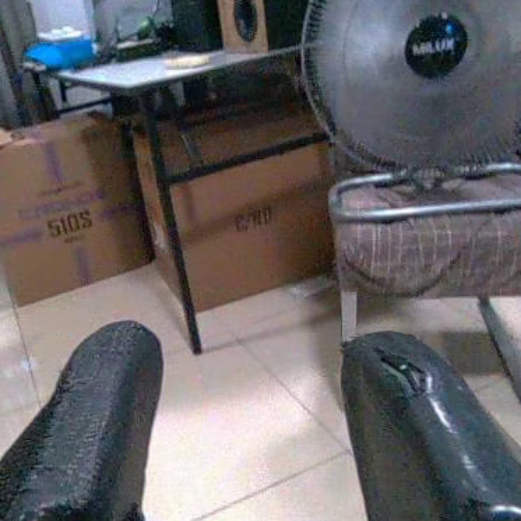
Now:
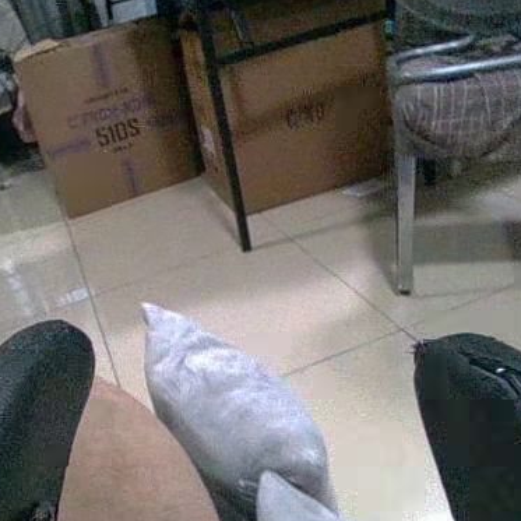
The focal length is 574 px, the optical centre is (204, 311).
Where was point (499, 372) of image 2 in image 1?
on the gripper
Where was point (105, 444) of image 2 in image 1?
out of view
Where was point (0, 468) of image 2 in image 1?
on the gripper
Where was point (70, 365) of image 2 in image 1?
on the gripper
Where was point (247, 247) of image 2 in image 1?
[198, 349]
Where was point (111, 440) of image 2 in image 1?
out of view
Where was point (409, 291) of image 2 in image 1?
hidden
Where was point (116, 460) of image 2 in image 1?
out of view
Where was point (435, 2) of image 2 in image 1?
[372, 146]
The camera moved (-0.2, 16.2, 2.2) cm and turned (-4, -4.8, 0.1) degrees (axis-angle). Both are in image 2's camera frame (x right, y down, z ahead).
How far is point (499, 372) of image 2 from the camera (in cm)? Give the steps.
Same point in image 1: it moves with the camera, so can't triangulate
Depth by eye ~ 7.7 cm
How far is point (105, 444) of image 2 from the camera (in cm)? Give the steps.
Same point in image 1: out of view, so can't triangulate
Depth by eye ~ 49.1 cm
